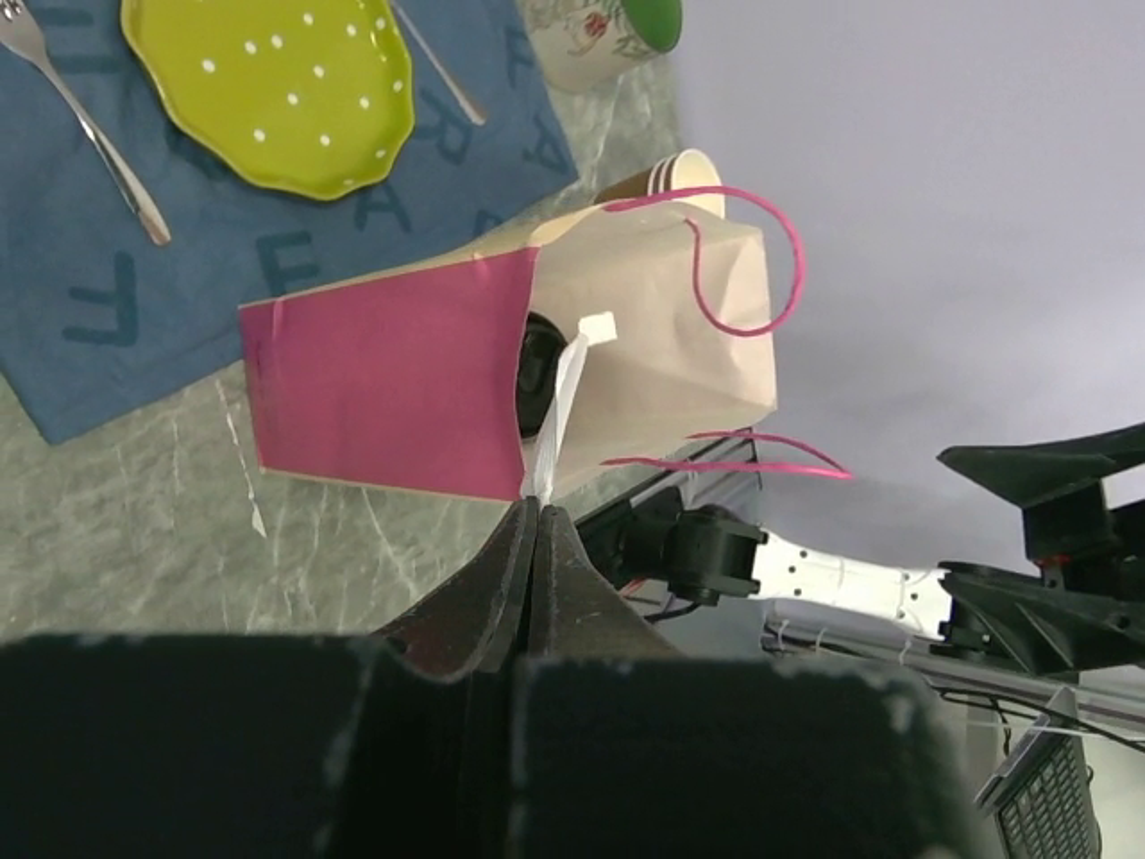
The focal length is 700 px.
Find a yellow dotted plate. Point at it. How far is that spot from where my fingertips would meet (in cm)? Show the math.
Where the fingertips would meet: at (542, 517), depth ≈ 14.9 cm
Yellow dotted plate: at (292, 88), depth ≈ 47.5 cm
Ahead = object depth - fingertip depth = 47.5 - 14.9 = 32.6 cm
Right of the fingertips ≈ -18.4 cm
Down from the fingertips ≈ -25.4 cm
Distance = sqrt(ahead^2 + right^2 + down^2) = sqrt(32.6^2 + (-18.4)^2 + (-25.4)^2) = 45.2 cm
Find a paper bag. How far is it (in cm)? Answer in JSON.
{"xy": [383, 374], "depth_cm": 35.3}
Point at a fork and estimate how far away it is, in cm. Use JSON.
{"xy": [29, 34], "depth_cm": 37.3}
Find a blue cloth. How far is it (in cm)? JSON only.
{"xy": [113, 321], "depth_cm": 40.0}
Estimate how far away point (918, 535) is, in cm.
83.4
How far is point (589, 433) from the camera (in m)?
0.474
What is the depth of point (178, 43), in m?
0.422
